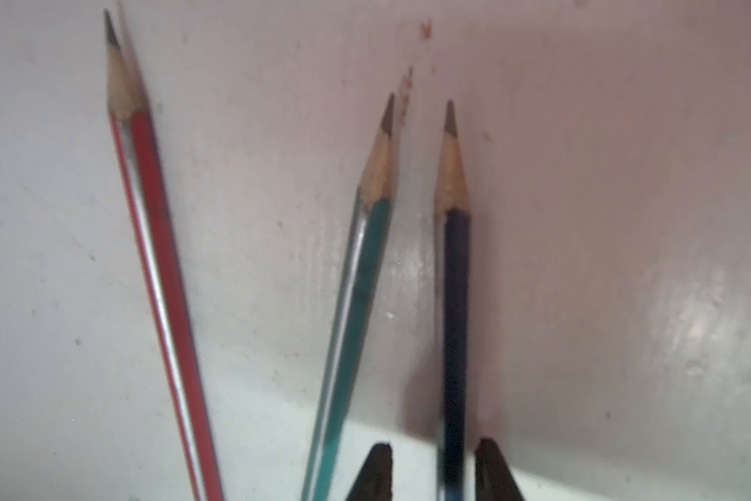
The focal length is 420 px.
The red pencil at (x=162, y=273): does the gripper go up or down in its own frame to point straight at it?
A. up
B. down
A

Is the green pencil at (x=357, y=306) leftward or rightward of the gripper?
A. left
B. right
A

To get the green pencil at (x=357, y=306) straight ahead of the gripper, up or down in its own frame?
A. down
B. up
B

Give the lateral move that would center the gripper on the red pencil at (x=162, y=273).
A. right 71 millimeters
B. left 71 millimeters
B

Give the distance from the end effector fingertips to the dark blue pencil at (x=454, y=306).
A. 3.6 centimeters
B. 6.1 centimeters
A

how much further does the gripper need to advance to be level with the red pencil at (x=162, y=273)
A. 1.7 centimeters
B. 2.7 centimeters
B

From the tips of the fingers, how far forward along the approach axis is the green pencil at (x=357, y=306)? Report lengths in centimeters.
1.5 centimeters

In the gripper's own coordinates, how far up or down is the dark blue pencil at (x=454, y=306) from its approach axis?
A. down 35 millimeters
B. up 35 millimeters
B

